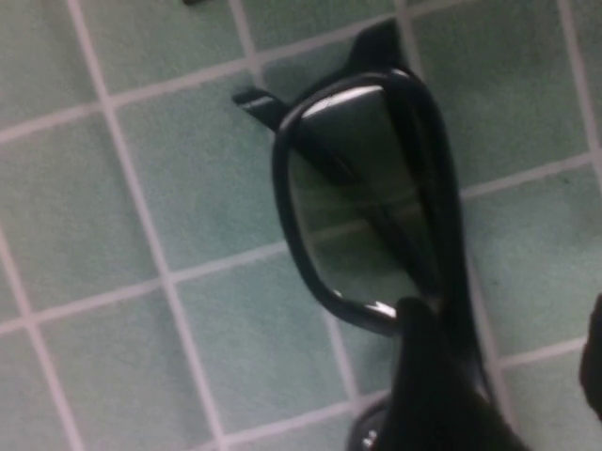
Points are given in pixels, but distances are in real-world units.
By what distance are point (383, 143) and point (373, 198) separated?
0.62 inches

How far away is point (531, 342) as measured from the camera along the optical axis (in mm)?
180

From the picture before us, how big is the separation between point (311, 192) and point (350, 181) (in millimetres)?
11

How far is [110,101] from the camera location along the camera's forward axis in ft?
0.563

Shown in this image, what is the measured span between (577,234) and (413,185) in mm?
57

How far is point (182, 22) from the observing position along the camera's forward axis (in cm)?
17.0

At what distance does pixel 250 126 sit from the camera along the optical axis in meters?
0.173

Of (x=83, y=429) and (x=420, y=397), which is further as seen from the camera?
(x=83, y=429)

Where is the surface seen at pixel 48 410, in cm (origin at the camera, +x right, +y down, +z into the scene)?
(-7.9, 5.4, 18.2)

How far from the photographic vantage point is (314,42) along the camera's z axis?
0.171m

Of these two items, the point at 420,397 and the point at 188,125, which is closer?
the point at 420,397

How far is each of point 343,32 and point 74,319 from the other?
12.0cm

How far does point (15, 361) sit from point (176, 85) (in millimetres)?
99

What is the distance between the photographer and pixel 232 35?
170mm

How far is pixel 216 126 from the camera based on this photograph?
0.173 m

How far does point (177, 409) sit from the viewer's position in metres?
0.182

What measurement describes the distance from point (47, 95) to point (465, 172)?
127 mm

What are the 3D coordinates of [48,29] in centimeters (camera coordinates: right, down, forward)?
(-7.4, -6.1, 17.0)

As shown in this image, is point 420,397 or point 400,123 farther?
point 400,123

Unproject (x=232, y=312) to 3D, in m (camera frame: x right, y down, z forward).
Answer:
(-0.021, 0.023, 0.179)

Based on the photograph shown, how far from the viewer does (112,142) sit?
0.568 feet
